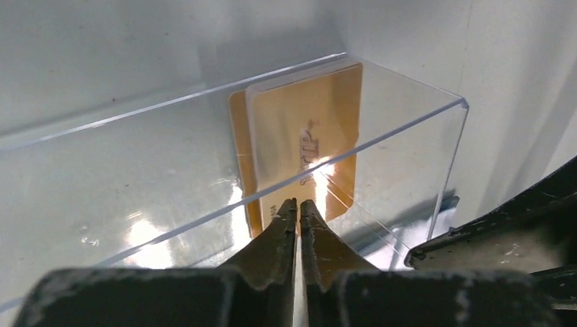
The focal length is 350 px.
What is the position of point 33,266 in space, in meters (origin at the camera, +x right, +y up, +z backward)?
(-0.095, -0.038, -0.132)

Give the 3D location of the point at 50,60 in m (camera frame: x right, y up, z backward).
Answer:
(-0.069, 0.030, -0.102)

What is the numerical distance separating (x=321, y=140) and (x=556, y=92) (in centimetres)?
29.9

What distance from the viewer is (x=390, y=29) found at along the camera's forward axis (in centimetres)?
16.7

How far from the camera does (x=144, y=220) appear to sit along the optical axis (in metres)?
0.147

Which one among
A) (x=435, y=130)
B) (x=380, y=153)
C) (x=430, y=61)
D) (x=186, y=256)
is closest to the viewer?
(x=186, y=256)

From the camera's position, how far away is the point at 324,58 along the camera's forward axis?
0.154 meters

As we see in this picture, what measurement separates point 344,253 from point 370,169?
0.462ft

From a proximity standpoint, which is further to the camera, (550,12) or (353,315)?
(550,12)

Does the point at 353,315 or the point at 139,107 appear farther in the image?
the point at 139,107

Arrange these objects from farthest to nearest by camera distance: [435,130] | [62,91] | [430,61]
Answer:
[435,130], [430,61], [62,91]

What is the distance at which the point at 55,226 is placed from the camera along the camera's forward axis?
128 mm

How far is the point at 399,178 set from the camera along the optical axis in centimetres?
24.4

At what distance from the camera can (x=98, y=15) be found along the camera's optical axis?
0.102 metres

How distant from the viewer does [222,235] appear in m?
0.177

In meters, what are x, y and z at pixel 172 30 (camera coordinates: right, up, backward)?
(-0.038, 0.044, -0.115)

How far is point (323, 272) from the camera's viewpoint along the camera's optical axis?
7.3cm

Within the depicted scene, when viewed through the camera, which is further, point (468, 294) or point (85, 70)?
point (85, 70)

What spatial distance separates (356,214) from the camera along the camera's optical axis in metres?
0.237

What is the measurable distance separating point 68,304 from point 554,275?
0.466 feet

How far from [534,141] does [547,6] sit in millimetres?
171

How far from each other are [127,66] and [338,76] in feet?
0.280

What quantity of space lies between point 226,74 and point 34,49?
5.9 centimetres
